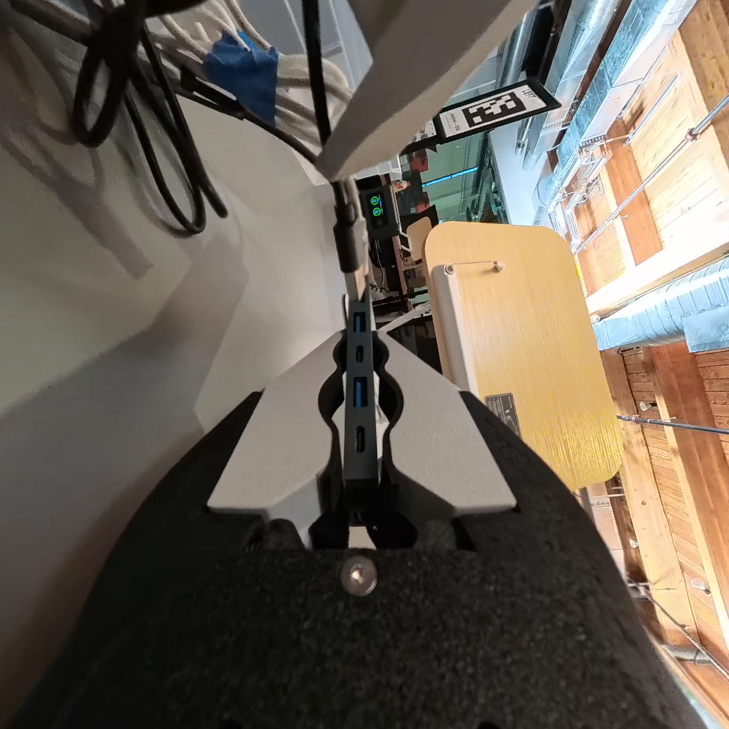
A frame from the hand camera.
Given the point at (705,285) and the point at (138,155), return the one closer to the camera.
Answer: The point at (138,155)
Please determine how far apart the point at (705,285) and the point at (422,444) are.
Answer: About 3.045 m
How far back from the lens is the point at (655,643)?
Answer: About 4.016 m
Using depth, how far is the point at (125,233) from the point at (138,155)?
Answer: About 0.038 m
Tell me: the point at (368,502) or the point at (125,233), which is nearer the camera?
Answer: The point at (368,502)
